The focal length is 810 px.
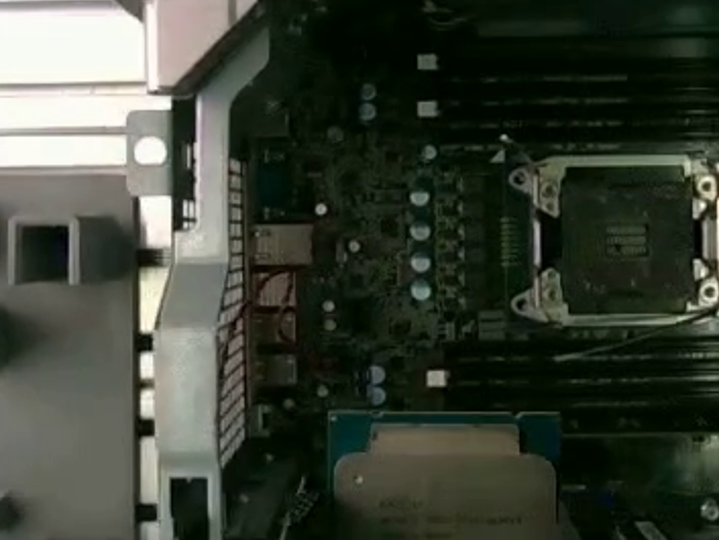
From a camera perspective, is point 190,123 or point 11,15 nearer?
point 190,123

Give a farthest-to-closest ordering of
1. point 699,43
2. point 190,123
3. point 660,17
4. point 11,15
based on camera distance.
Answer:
1. point 11,15
2. point 699,43
3. point 660,17
4. point 190,123

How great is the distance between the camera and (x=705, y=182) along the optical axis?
0.347 m

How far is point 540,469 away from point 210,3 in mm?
143

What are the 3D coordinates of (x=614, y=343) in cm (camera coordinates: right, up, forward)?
(11.3, -3.2, 35.6)

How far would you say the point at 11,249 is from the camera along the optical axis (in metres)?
0.343

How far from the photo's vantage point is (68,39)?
38.2 centimetres

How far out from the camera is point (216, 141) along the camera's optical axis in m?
0.226

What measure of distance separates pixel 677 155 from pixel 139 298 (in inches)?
10.04

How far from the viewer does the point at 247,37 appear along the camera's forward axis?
0.224 m

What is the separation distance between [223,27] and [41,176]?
20.5cm

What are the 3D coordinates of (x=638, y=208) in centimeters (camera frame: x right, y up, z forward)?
(12.4, 2.7, 35.2)

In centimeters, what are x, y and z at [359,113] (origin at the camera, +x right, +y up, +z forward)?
(0.0, 6.9, 35.1)

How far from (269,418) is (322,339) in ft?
0.132

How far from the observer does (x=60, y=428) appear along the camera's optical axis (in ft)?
1.267

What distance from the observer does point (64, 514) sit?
388 mm

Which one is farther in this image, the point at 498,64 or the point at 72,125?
the point at 72,125

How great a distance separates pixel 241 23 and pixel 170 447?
113mm

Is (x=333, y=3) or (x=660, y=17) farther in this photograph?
(x=660, y=17)

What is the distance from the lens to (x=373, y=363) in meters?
0.362

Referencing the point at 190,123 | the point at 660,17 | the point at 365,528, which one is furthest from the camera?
the point at 660,17

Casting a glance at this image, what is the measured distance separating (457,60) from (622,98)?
0.076 m

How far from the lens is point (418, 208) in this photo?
357 millimetres
